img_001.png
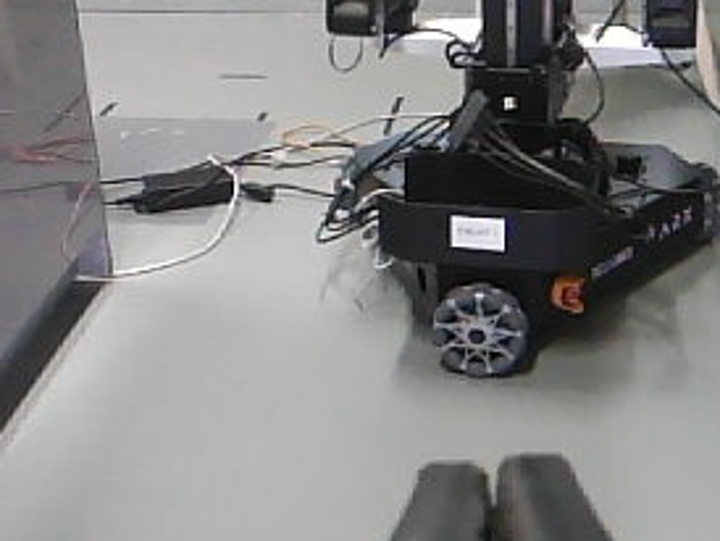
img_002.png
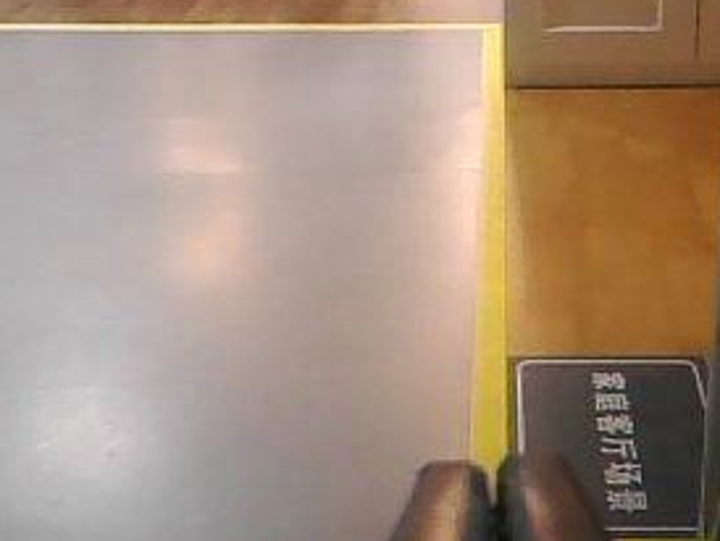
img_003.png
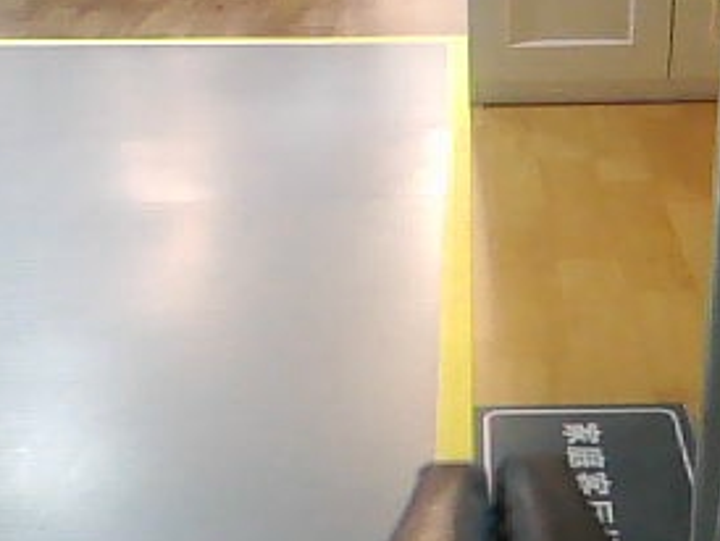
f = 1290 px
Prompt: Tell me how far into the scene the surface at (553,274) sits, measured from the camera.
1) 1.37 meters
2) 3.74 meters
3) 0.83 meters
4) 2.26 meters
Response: 4

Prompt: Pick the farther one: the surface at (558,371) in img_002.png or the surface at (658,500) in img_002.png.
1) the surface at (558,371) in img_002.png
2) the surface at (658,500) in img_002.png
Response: 1

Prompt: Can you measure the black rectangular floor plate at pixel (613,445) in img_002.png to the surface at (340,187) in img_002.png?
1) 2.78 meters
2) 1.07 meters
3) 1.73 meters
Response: 2

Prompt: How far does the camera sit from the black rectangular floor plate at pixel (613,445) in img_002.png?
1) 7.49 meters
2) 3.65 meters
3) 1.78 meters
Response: 3

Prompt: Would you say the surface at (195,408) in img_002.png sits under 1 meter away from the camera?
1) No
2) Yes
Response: 1

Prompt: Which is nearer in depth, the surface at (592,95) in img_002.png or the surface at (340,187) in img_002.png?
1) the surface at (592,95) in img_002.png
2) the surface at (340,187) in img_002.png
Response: 2

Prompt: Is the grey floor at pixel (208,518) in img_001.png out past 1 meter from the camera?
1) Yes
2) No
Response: 1

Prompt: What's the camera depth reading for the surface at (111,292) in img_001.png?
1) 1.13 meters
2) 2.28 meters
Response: 2

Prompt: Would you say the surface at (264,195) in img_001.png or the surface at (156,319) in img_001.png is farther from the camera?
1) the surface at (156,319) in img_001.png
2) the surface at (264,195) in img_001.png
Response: 2

